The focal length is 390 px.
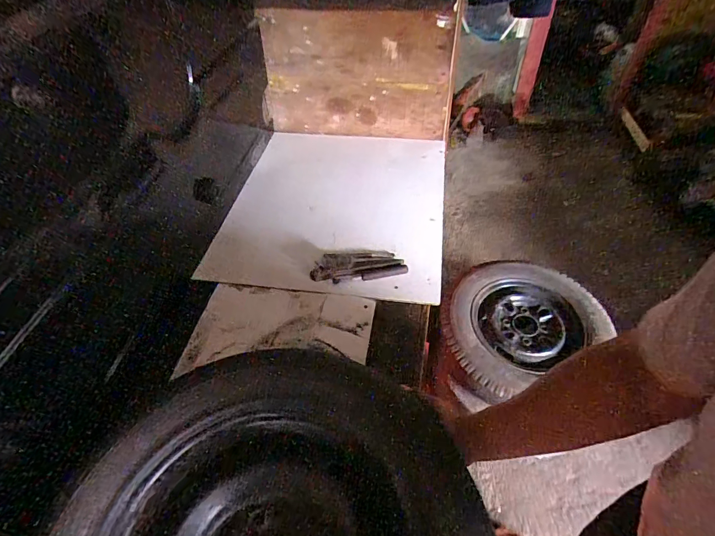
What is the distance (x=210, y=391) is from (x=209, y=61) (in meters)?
0.951

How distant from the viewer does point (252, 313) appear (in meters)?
0.833

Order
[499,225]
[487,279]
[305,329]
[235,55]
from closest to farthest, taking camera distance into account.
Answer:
[305,329]
[235,55]
[487,279]
[499,225]

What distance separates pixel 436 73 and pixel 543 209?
4.283 feet

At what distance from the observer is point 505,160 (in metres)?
2.192

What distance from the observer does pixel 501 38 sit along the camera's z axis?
2086 mm

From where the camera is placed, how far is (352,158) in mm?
1225

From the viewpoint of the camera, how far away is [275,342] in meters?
0.777

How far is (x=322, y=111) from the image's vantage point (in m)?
1.195

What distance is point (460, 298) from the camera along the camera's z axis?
1235 millimetres

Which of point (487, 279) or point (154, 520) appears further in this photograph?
point (487, 279)

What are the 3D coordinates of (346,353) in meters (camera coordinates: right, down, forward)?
(-0.021, 0.169, 0.775)

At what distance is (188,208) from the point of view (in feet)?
3.013

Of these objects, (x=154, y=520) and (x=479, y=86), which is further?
(x=479, y=86)

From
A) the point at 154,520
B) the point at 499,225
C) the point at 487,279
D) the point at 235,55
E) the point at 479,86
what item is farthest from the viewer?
the point at 479,86

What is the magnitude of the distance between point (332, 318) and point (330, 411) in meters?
0.267

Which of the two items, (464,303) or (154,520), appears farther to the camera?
(464,303)

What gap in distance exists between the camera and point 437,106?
44.00 inches

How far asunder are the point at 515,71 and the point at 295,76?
4.915 ft

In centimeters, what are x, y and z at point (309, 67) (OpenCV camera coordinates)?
(-13.7, -57.5, 112.1)

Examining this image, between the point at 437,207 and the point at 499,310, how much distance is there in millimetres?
433

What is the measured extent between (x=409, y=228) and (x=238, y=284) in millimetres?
433

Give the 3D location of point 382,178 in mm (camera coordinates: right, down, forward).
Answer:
(76, -276, 1209)
